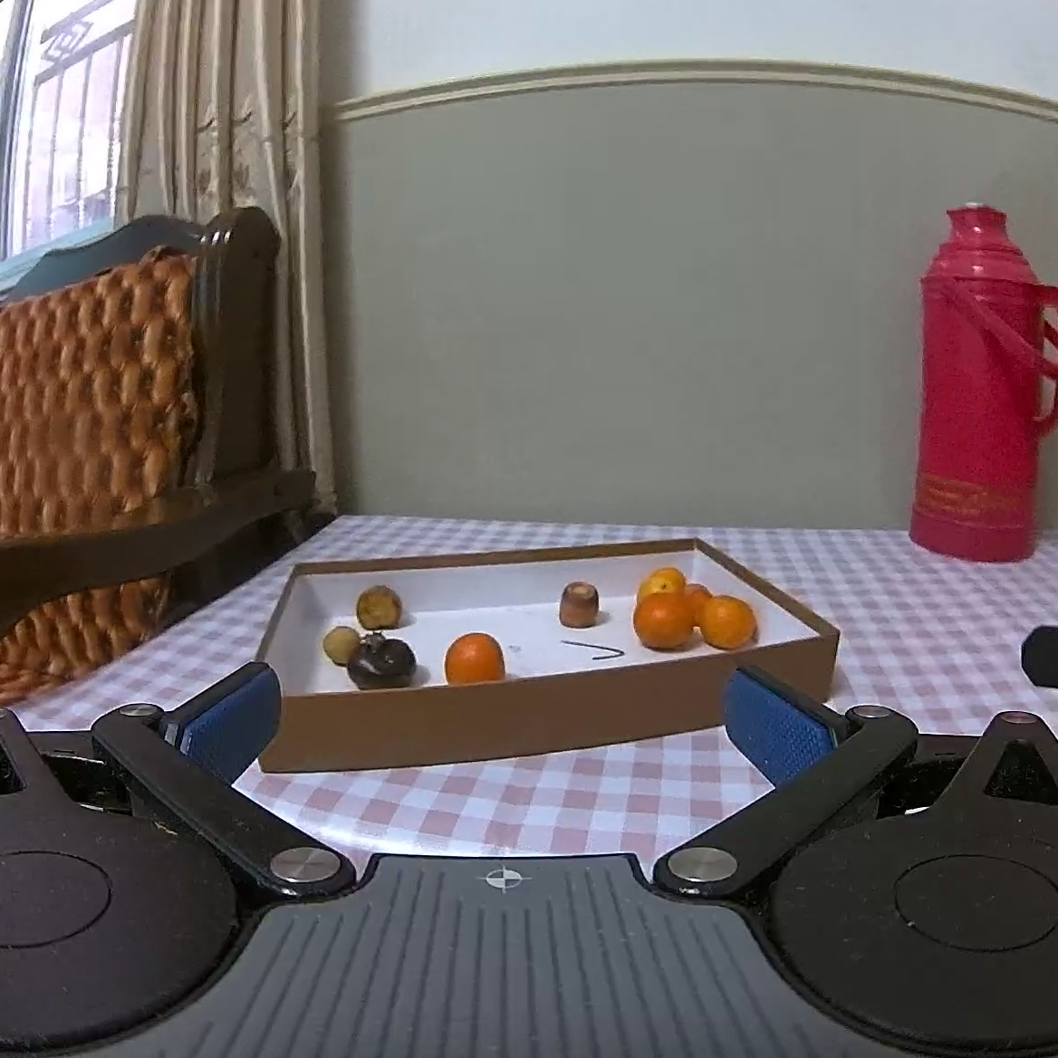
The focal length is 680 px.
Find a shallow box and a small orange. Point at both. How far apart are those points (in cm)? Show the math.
Shallow box: at (592, 692), depth ≈ 33.4 cm
Small orange: at (476, 658), depth ≈ 38.1 cm
Difference across the image ≈ 6.1 cm
Depth difference = 38.1 − 33.4 = 4.7 cm
Total distance = √(difference across the image² + depth difference²) = √(6.1² + 4.7²) = 7.7 cm
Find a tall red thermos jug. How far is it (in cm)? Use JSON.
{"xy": [985, 328], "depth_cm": 52.5}
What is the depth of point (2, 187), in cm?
109.7
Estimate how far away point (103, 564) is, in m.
0.47
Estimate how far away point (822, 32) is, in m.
0.63
